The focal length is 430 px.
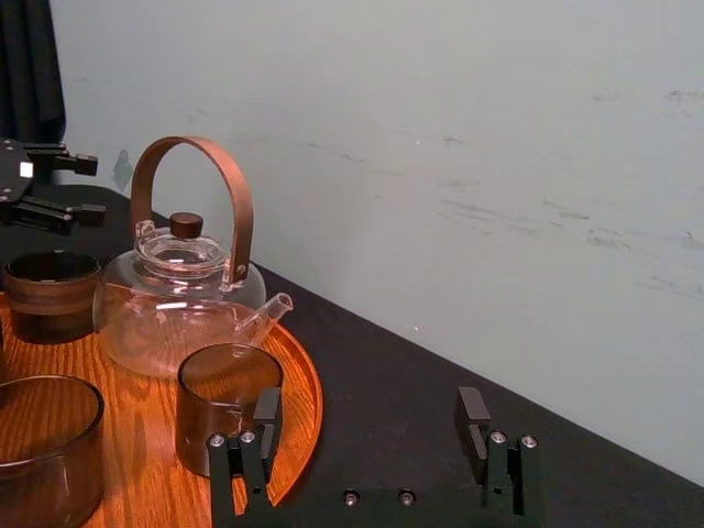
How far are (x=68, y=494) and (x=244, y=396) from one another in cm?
11.7

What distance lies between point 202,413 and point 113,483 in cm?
7.1

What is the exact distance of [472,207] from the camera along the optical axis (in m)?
0.44

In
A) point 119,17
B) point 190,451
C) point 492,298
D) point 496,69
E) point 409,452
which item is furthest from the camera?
point 119,17

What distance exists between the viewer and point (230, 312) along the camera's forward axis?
347 mm

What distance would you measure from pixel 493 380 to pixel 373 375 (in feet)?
0.44

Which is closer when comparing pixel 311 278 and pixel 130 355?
pixel 130 355

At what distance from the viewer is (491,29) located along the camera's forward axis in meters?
0.40

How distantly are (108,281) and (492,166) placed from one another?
14.09 inches

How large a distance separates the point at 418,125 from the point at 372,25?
12.2cm

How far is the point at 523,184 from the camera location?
15.91 inches

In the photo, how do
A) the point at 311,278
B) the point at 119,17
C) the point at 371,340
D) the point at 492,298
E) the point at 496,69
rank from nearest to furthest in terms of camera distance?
the point at 496,69, the point at 492,298, the point at 371,340, the point at 311,278, the point at 119,17

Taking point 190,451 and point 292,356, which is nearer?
point 190,451

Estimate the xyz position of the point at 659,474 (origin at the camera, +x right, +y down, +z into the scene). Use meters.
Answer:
(0.254, 0.170, 0.357)

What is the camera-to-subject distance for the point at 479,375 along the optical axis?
451 mm

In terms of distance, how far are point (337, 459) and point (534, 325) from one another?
23.3cm

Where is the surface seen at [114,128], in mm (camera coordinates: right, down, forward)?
(-449, -268, 806)

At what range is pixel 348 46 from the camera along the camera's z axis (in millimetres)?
484

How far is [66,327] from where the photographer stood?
36.4 centimetres

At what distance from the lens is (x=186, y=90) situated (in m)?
0.66

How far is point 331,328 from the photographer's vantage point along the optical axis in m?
0.49

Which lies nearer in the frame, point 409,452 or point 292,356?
point 409,452

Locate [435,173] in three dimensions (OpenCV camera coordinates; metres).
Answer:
(0.084, -0.102, 0.453)
